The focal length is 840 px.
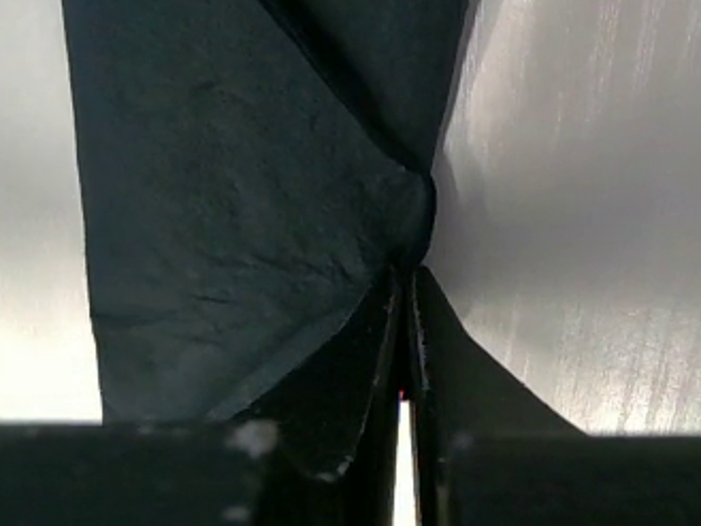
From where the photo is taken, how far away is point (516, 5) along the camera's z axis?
0.382 feet

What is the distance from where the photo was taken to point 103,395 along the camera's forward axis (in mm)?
212

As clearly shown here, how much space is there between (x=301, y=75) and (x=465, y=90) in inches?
1.03

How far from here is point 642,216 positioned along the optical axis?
0.407ft

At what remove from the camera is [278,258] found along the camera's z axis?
15.5cm

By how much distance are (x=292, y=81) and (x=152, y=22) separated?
27 millimetres

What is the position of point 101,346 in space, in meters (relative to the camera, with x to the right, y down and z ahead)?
(-0.057, 0.019, 0.200)

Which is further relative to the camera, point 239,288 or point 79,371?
point 79,371

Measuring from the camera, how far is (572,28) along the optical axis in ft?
0.375

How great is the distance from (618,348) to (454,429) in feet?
0.218

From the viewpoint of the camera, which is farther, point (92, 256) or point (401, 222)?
point (92, 256)

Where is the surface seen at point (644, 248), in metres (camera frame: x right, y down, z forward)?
(0.046, -0.002, 0.127)

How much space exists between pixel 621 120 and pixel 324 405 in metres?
0.062

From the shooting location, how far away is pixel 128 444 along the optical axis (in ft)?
0.116

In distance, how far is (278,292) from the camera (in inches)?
6.30

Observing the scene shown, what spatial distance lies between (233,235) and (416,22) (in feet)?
0.185

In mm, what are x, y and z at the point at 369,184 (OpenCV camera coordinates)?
(3, -13, 138)

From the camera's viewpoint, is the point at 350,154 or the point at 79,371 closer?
the point at 350,154

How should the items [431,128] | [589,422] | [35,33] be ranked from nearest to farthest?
1. [431,128]
2. [589,422]
3. [35,33]

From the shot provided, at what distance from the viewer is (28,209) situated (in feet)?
0.666

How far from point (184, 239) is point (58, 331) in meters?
0.077

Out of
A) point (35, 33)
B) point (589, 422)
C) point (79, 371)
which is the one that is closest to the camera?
point (589, 422)

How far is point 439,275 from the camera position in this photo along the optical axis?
150 millimetres
